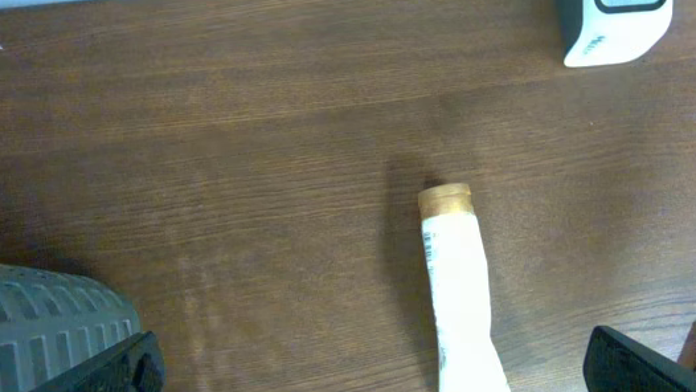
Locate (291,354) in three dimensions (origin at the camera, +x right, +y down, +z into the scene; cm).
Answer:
(-5.1, 14.5, 39.5)

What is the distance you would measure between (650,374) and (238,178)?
1.272ft

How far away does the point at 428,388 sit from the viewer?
38.9cm

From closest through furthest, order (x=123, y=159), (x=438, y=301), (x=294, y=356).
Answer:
1. (x=438, y=301)
2. (x=294, y=356)
3. (x=123, y=159)

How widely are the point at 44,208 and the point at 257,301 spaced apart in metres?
0.217

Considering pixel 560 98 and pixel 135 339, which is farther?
pixel 560 98

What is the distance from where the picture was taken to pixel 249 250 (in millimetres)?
410

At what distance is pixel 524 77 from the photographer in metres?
0.439

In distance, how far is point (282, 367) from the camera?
39.3cm

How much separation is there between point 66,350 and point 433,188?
11.78 inches

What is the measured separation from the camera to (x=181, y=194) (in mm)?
419

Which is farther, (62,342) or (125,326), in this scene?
(125,326)

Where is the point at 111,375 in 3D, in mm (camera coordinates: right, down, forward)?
(-42, 32, 79)

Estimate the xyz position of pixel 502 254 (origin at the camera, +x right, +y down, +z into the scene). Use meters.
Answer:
(0.151, 0.057, 0.409)

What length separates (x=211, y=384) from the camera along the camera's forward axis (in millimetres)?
391

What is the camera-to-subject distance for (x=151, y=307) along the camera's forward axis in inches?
15.83

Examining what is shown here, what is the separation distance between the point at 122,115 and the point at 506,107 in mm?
382

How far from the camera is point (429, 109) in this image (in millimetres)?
433

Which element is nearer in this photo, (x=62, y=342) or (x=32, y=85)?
(x=62, y=342)

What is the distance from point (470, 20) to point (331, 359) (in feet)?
1.215

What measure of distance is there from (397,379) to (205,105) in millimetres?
320

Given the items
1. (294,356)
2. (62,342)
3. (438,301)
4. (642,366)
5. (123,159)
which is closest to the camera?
(642,366)

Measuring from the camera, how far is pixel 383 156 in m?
0.425
